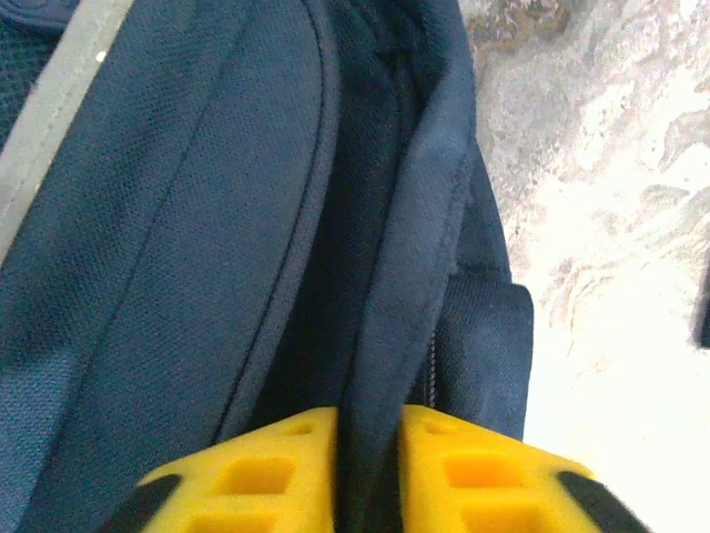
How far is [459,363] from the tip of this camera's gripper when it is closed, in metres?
0.029

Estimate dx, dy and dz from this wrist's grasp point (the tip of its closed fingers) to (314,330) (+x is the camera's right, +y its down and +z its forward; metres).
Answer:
(-0.012, -0.021, 0.007)

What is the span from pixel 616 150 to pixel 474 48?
7.5 centimetres

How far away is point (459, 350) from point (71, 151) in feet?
0.302

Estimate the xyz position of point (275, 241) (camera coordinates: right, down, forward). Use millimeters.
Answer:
(-16, -5, 84)

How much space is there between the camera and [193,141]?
8.4cm

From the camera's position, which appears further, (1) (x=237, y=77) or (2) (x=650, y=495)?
(2) (x=650, y=495)

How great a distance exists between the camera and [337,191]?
0.327ft

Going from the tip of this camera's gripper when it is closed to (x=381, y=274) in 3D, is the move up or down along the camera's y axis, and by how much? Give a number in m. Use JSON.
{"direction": "up", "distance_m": 0.034}

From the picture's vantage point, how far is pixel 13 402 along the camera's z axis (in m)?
0.077

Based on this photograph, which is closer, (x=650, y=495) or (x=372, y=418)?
(x=372, y=418)

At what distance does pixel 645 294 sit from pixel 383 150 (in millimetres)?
145

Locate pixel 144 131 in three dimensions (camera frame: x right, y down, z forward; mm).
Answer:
(-41, -26, 82)

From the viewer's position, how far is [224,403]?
3.30 inches

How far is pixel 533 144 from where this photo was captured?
180mm

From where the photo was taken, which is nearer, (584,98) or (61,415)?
(61,415)

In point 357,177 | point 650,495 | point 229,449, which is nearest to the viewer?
point 229,449

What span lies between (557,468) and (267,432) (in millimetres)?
48

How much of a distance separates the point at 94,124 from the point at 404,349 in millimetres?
70

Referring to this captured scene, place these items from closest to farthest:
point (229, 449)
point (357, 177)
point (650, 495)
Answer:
point (229, 449)
point (357, 177)
point (650, 495)

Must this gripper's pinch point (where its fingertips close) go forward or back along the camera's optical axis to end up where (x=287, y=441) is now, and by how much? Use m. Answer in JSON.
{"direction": "back", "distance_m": 0.019}

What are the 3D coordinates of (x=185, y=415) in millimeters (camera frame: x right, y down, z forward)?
(-34, 29, 83)

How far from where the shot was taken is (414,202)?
84 millimetres

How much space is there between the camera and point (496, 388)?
112 mm

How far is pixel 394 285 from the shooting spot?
0.271 ft

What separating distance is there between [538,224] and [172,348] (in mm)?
147

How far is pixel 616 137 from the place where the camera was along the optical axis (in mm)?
186
